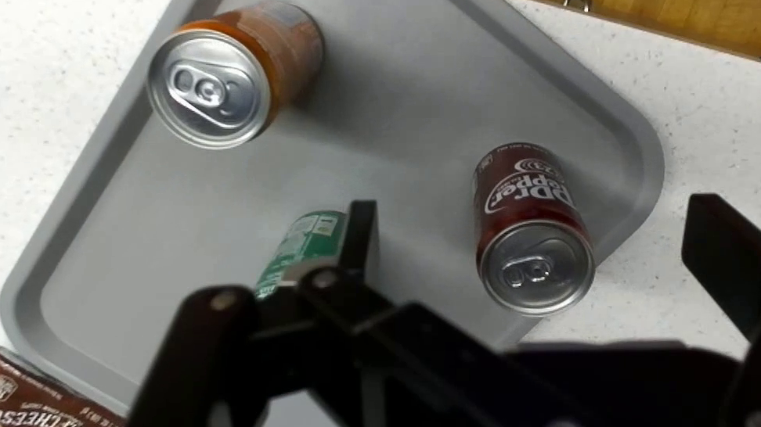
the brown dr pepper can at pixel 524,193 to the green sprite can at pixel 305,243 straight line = 13.5 centimeters.
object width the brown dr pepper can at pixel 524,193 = 5.2 centimeters.
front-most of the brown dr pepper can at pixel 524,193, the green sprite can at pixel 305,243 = The brown dr pepper can.
